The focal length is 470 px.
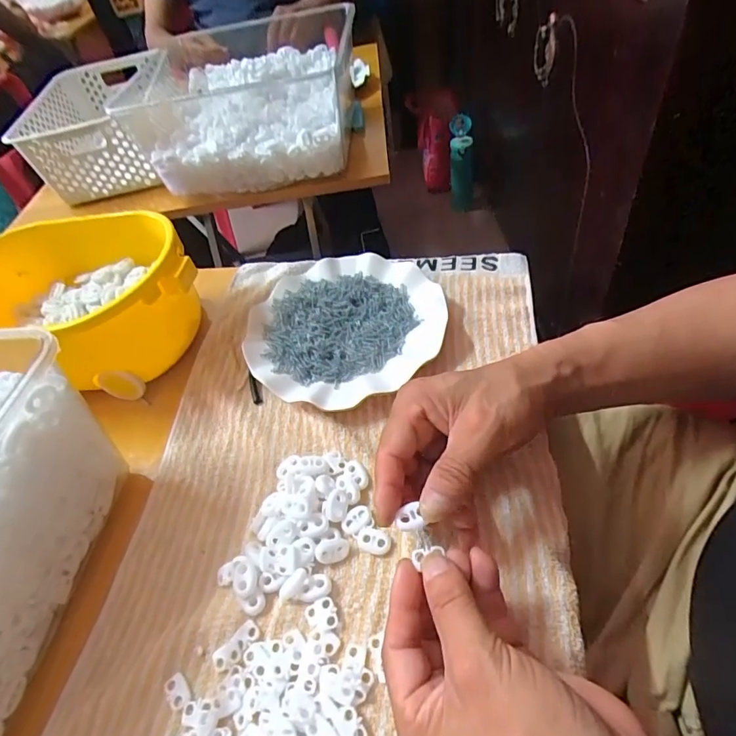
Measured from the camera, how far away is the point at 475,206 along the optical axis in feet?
5.817

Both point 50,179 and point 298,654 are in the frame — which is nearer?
point 298,654

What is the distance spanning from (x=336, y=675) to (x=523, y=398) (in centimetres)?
19.2

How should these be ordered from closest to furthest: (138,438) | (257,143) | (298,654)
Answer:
(298,654), (138,438), (257,143)

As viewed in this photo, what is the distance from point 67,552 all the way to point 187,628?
99 millimetres

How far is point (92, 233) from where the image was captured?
0.484m

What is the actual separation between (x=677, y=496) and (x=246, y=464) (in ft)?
1.089

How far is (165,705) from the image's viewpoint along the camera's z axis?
27.5 cm

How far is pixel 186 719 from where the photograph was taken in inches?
10.54

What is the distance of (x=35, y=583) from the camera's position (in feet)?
0.950

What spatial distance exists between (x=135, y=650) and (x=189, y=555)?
62 millimetres

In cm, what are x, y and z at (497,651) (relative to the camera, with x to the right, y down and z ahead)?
(5.5, 12.1, 20.0)

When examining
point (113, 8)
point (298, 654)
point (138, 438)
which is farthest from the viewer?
point (113, 8)

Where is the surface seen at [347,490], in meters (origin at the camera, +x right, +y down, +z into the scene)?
(-0.015, 0.088, 0.336)

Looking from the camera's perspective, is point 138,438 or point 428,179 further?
point 428,179

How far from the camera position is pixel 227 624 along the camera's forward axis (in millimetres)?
297

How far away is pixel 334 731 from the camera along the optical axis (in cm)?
25.0

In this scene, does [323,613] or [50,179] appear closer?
[323,613]

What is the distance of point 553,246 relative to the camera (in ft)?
5.974

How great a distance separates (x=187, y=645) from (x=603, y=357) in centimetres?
32.3

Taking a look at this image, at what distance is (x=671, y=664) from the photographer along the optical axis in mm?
296

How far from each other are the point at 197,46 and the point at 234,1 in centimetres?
34.4

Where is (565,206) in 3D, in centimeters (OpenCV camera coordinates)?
(70.2, -57.2, 166.2)
